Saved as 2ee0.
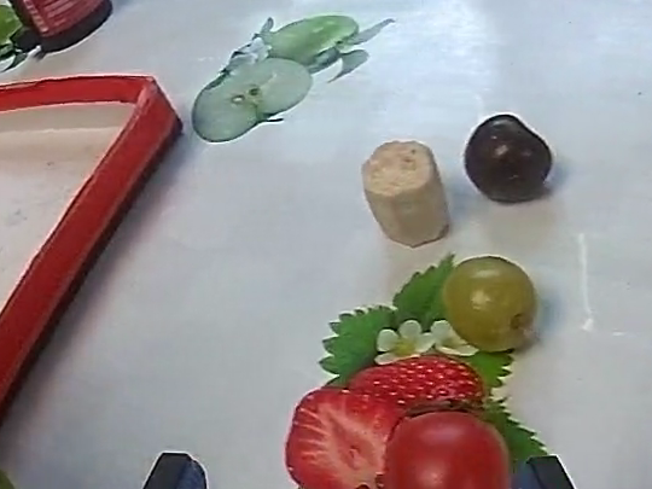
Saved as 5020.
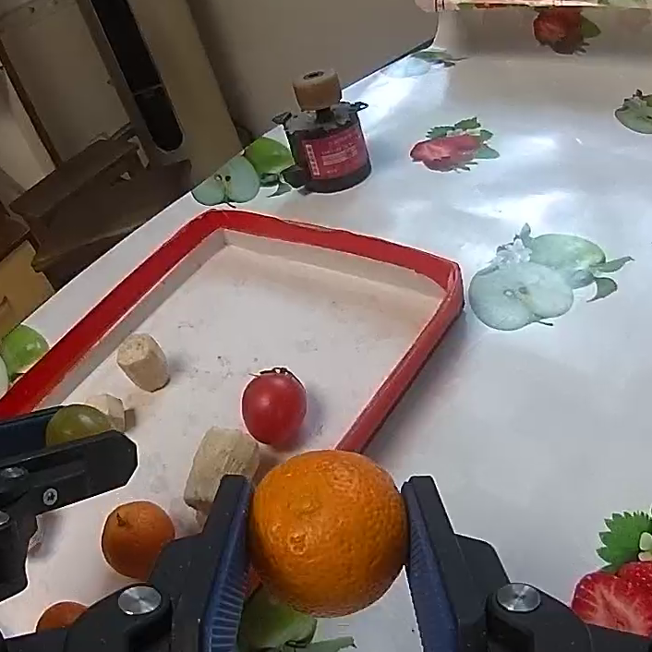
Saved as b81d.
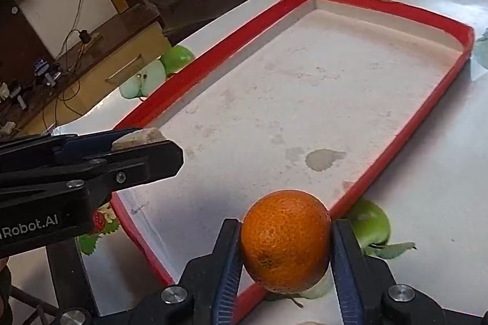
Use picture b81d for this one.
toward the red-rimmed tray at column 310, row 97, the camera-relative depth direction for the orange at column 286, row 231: farther
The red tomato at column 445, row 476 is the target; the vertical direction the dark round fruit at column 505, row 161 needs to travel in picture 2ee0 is down.
